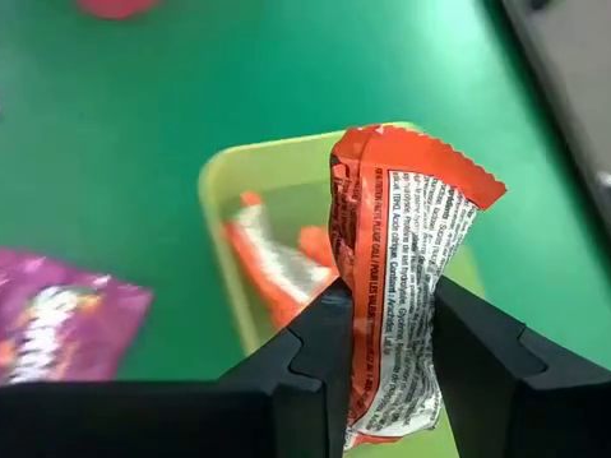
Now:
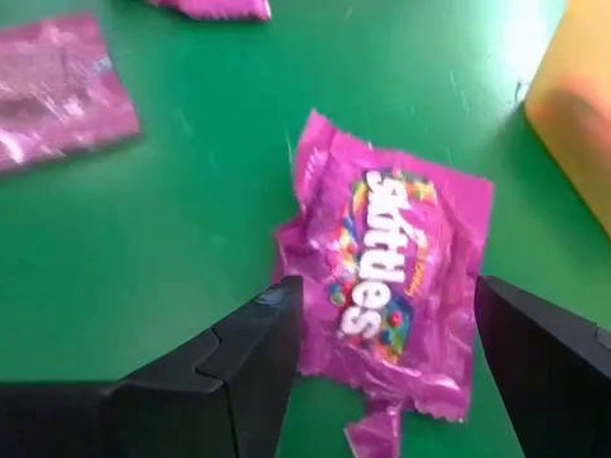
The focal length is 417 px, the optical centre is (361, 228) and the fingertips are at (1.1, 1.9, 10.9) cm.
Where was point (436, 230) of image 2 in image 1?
[86, 335]
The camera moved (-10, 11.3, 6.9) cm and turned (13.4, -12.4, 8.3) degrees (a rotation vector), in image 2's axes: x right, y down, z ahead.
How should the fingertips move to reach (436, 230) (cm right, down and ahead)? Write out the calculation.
Same point in image 1: (86, 335)
Lens distortion: small
Without the rotation = (86, 335) rotated by (-13.4, 12.4, -8.3) degrees = (206, 462)
Shift in y = 462 - 230 = 232 px
Pixels from centre = 462 - 228 = 234 px
Depth = (focal length * move down - pixels from centre * move ahead) / shift = (417 * 11.3 - 234 * 6.9) / 232 = (4712.1 - 1614.6) / 232 = 3097.5 / 232 = 13.4 cm
Right of the camera = (x - centre x) * depth / focal length = (436 - 361) * 13.4 / 417 = 2.4 cm
Down from the camera = (y - centre y) * depth / focal length = (230 - 228) * 13.4 / 417 = 0.1 cm
From the fingertips = (right, down, depth) - fingertips = (2.4, 0.1, 13.4) - (1.1, 1.9, 10.9) = (1.3, -1.8, 2.5) cm
Is that point where the fingertips would close? no
